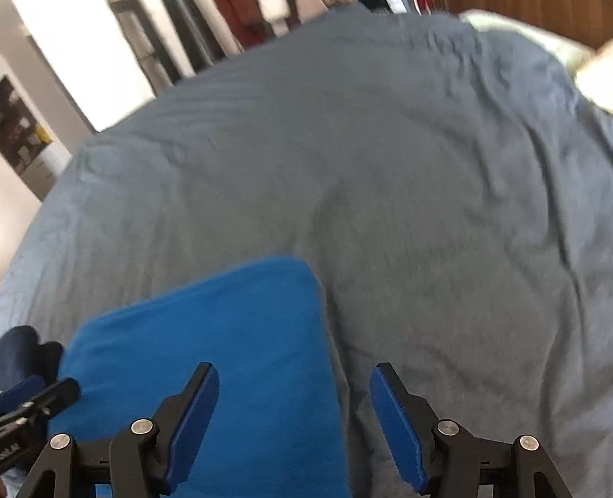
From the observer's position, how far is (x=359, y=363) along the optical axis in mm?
184

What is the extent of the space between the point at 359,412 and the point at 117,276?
32.3 centimetres

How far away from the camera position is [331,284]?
23.3 cm

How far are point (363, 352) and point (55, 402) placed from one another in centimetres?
21.6

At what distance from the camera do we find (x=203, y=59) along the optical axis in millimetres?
1346

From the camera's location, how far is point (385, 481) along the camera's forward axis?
128mm

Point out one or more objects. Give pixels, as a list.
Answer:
- pants (221, 370)

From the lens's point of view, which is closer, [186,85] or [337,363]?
[337,363]

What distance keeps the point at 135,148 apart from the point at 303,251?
64.2 centimetres

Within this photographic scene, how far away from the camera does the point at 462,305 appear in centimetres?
19.0

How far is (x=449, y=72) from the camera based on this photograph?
45.1cm

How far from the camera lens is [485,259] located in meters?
0.21

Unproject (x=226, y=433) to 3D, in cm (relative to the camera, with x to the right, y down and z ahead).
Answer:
(-4.5, 10.3, 14.3)

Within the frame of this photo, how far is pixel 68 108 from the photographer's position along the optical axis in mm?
2366

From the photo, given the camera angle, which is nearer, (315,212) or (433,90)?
(315,212)

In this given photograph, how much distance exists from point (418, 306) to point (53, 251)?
26.17 inches

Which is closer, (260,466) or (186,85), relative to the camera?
(260,466)

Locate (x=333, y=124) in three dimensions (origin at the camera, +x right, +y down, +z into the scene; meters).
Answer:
(0.039, -0.179, 0.407)
